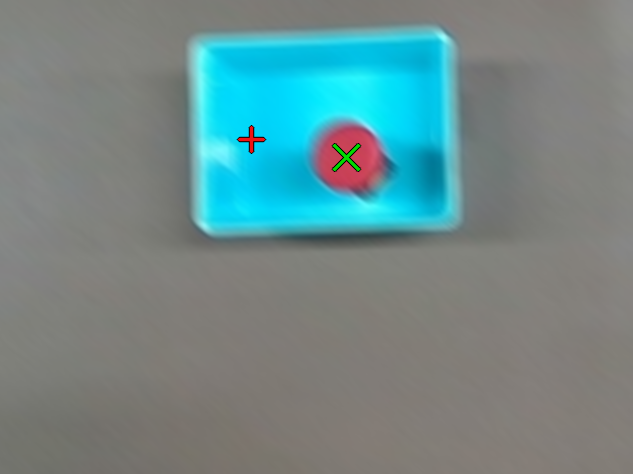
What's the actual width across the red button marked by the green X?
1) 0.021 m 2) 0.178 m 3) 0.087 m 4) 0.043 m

4)

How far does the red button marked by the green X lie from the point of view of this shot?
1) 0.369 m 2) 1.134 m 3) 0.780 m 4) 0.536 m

4)

